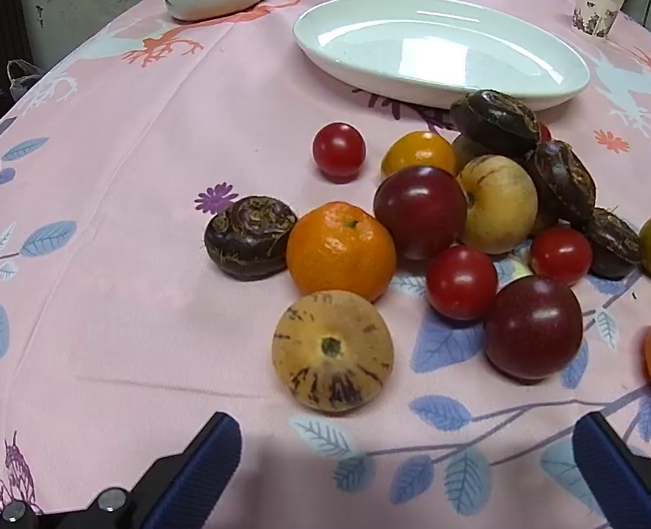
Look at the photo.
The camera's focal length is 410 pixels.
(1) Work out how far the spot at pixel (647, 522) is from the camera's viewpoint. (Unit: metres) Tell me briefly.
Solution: The spot at pixel (647, 522) sits 0.049 m from the camera.
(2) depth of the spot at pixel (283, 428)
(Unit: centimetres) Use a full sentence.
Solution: Seen from the camera, the spot at pixel (283, 428) lies at a depth of 14.0 cm.
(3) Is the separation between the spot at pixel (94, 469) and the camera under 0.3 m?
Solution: Yes.
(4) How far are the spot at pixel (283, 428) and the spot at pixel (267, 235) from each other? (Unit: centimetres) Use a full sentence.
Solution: Taking depth into account, the spot at pixel (283, 428) and the spot at pixel (267, 235) are 8.0 cm apart.
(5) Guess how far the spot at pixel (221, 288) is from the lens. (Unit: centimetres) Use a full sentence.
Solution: In this image, the depth of the spot at pixel (221, 288) is roughly 18.1 cm.
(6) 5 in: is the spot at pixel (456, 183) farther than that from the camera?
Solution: Yes.
